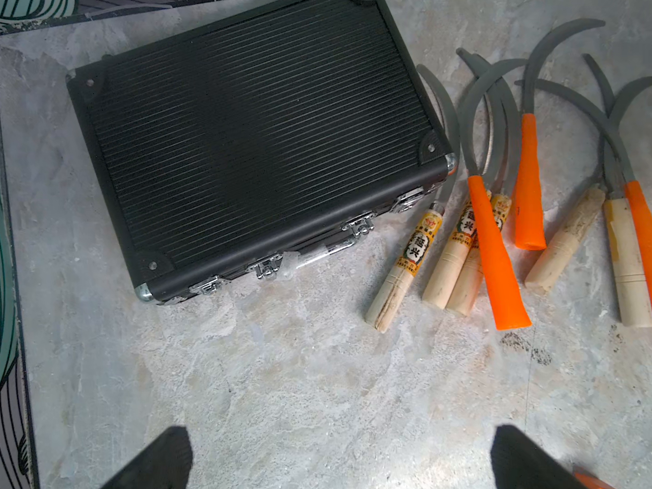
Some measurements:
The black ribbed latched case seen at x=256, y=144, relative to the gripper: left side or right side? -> Left.
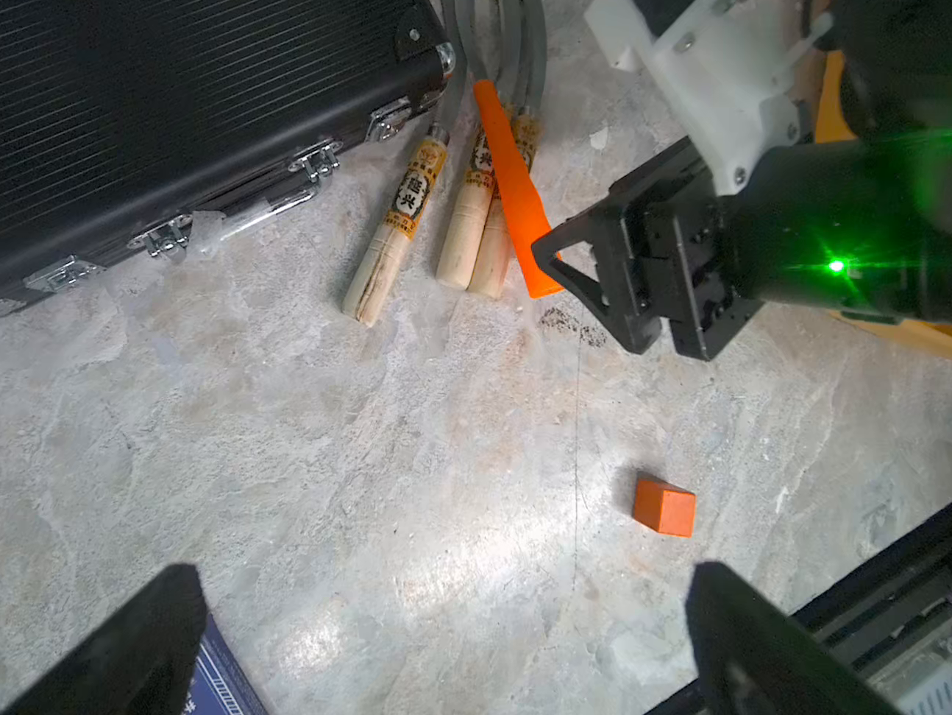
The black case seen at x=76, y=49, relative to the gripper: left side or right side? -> Left.
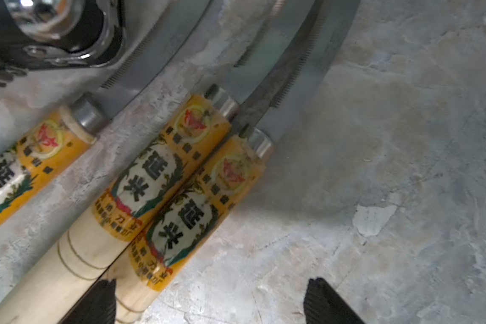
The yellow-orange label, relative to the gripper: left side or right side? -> Left.
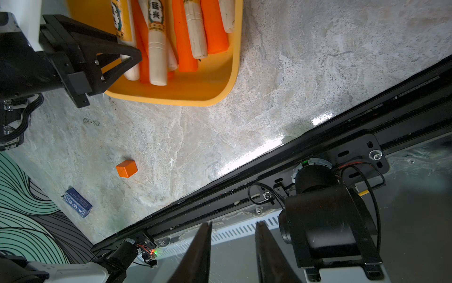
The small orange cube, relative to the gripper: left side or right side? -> Left.
